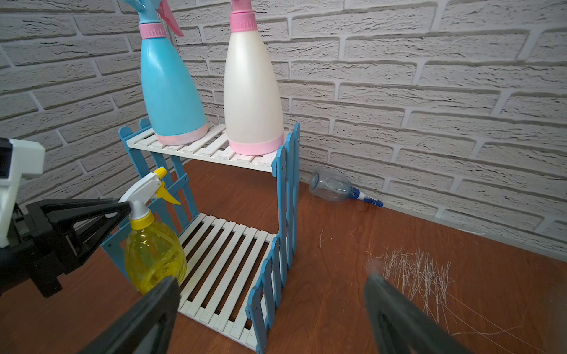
### Quick one: left or right to back the gripper off from the shelf rack near (209, 149)?
Right.

### With the light-blue container near (174, 106) as the reference, is the yellow container near (154, 256) down or up on screen?
Down.

### which way from the jaws is the yellow container near (154, 256) in the image, right or left?
Left.

